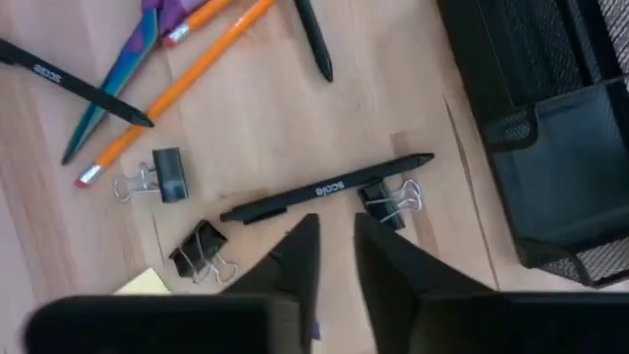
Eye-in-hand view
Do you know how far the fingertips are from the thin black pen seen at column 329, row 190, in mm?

From the end effector fingertips to the thin black pen seen at column 329, row 190 it is 95 mm.

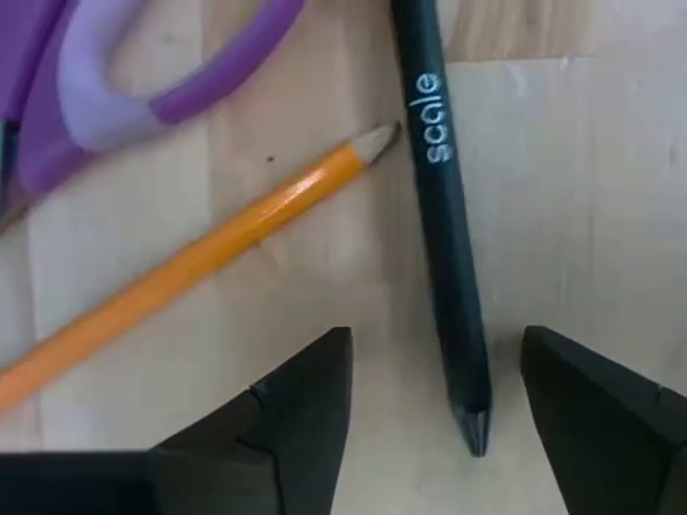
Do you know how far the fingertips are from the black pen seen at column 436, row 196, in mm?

From the end effector fingertips to the black pen seen at column 436, row 196 it is 36 mm.

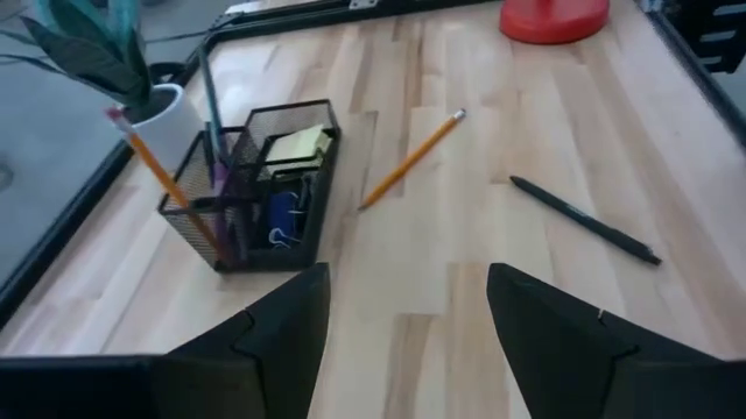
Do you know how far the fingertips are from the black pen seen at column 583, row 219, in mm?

From the end effector fingertips to the black pen seen at column 583, row 219 it is 294 mm.

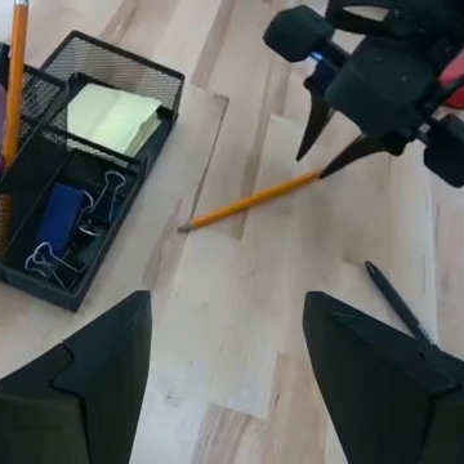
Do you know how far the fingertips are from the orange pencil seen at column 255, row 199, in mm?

From the end effector fingertips to the orange pencil seen at column 255, row 199 it is 257 mm.

